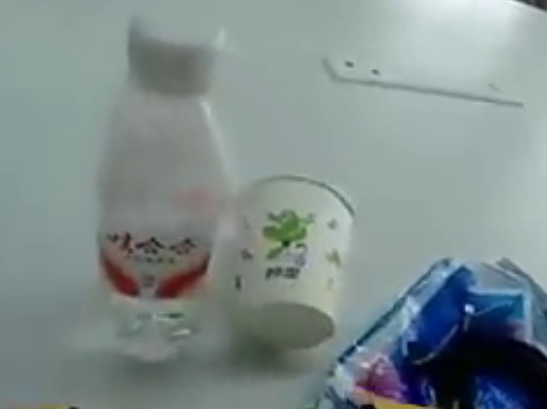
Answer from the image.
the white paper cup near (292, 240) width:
5.6 cm.
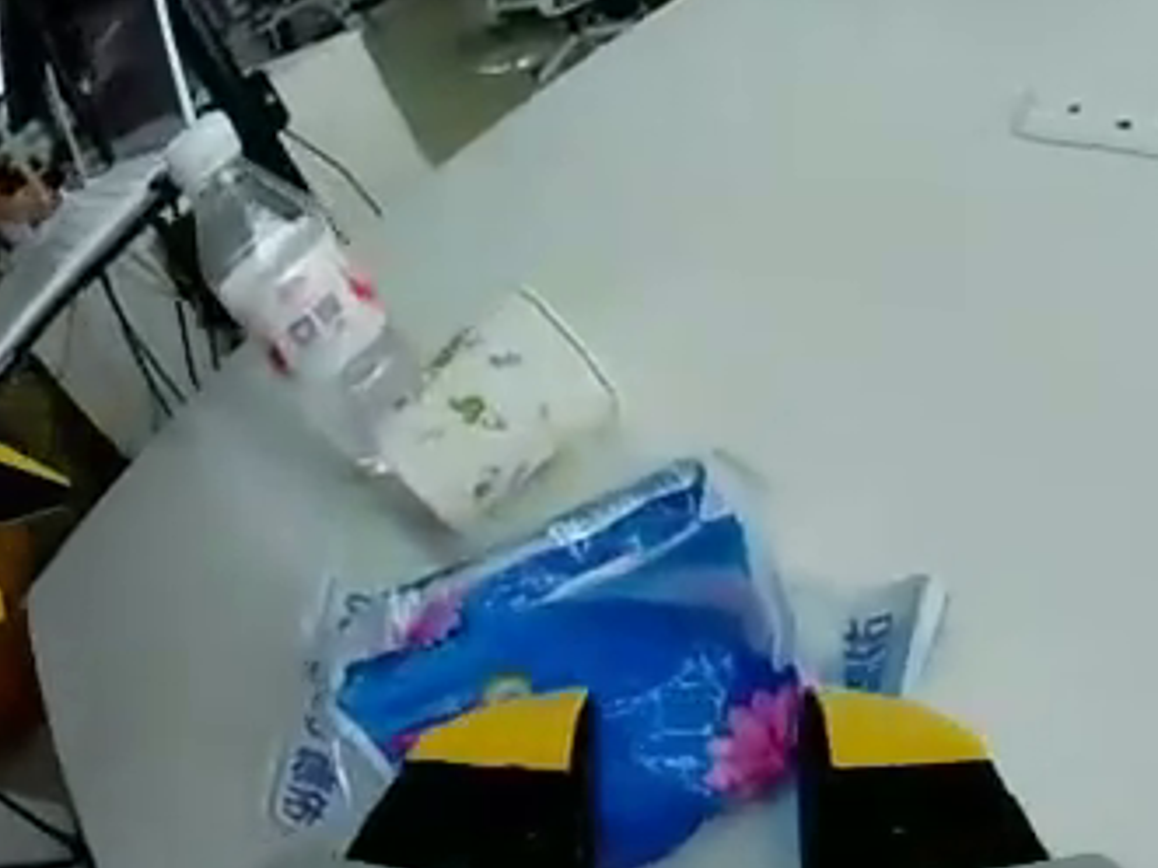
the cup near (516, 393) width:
5.6 cm.
